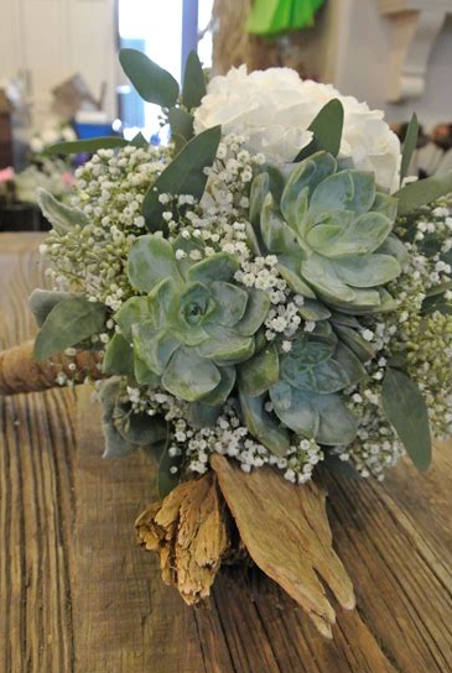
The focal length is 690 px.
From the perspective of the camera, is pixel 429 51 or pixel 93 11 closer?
pixel 429 51

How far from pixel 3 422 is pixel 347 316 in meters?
0.46

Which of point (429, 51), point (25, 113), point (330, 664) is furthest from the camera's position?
point (25, 113)

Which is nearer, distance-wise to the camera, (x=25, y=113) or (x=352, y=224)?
(x=352, y=224)

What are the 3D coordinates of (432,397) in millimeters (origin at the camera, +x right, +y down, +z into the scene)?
(168, 50, 565)

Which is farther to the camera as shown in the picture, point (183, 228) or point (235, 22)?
point (235, 22)

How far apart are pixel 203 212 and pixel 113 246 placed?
0.08m

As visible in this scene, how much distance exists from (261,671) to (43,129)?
5535 millimetres

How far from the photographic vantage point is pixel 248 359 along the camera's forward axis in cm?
51

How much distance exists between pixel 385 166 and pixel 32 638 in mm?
449

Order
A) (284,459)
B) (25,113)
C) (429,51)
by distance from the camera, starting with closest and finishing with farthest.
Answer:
(284,459) → (429,51) → (25,113)

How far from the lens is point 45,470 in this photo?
0.70 metres

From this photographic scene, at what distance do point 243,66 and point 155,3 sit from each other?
5.97 metres

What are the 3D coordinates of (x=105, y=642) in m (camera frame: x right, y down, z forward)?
(-0.08, 0.21, 0.47)

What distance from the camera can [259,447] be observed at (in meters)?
0.54

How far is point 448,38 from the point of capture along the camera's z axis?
232cm

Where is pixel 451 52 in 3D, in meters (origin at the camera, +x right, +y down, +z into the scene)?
(0.74, -0.94, 2.34)

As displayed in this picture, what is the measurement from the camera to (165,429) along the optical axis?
603 mm

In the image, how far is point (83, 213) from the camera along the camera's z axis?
610 millimetres

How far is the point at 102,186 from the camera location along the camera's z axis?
573mm

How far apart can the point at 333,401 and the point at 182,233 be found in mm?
177

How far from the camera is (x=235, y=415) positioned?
1.80 feet

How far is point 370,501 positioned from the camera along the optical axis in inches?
25.6
